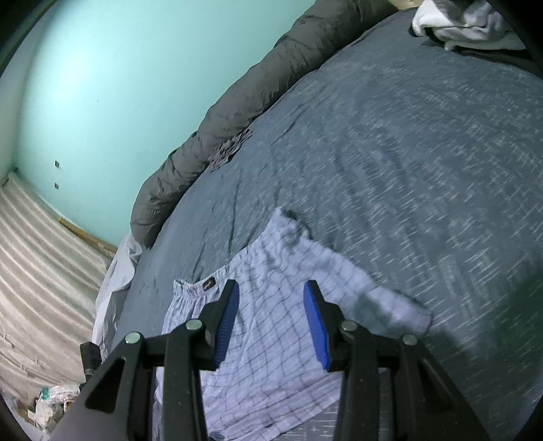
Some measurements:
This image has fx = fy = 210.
The rolled dark grey duvet located at (230, 112) appears at a camera distance of 28.9 in.
The 3D distance between the shorts located at (271, 325) and the rolled dark grey duvet located at (230, 112) comes to 32.0 in.
Of the spot at pixel (321, 69) and the spot at pixel (322, 309), the camera is closer to the spot at pixel (322, 309).
